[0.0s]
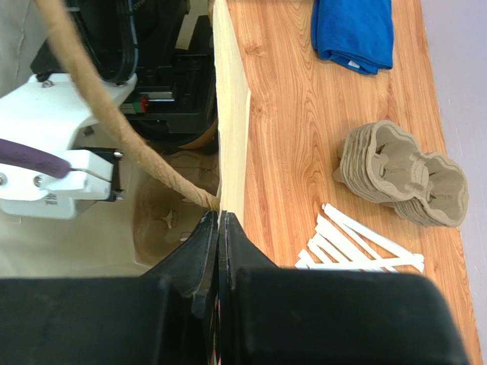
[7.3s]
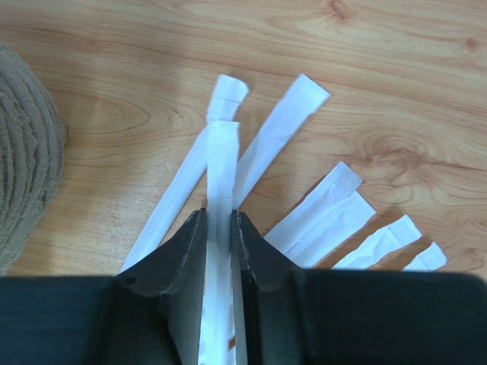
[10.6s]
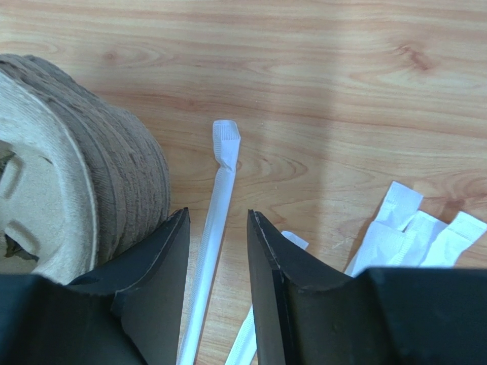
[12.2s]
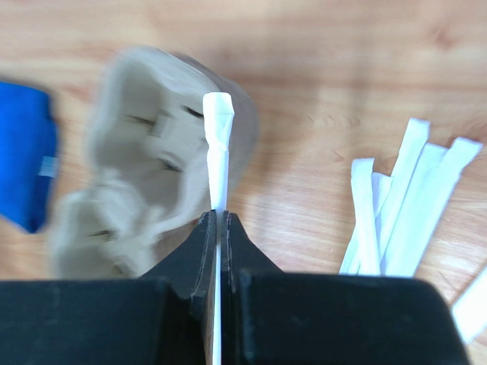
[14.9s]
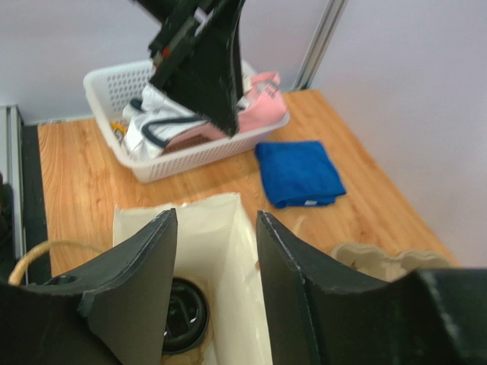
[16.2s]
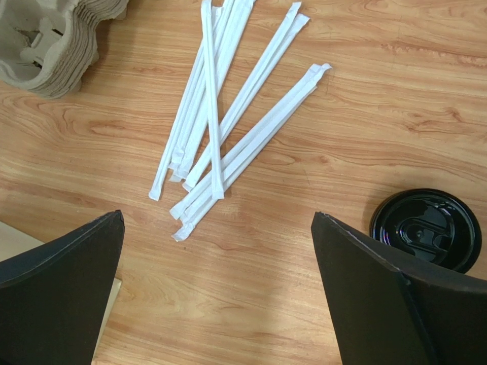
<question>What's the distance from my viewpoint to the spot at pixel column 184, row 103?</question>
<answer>38 centimeters</answer>
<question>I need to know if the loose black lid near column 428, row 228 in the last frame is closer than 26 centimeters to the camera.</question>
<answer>No</answer>
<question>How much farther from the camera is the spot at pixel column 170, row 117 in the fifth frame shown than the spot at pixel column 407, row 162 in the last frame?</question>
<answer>27 centimeters</answer>
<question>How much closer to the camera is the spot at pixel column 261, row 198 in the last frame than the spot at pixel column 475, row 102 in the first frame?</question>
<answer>25 centimeters</answer>
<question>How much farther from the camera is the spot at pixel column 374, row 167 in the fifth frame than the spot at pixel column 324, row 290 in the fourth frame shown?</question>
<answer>75 centimeters</answer>
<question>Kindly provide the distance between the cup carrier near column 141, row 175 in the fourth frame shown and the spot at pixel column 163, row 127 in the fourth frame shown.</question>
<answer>4 centimeters</answer>
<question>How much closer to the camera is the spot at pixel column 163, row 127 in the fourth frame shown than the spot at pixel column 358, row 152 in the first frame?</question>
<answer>23 centimeters</answer>
